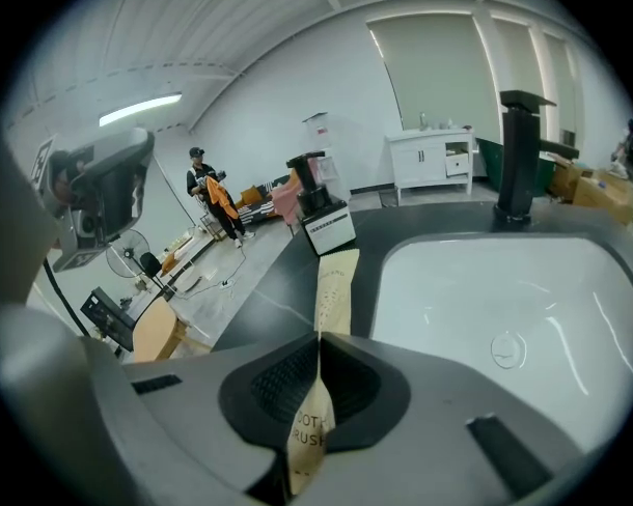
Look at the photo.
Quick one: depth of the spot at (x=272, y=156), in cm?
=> 258.1
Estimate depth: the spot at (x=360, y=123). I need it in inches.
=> 70.2
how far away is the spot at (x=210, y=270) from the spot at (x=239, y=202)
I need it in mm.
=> 1830
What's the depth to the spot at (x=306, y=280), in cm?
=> 21.3
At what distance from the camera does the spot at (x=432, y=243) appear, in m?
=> 0.183
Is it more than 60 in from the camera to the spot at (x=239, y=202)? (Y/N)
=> Y
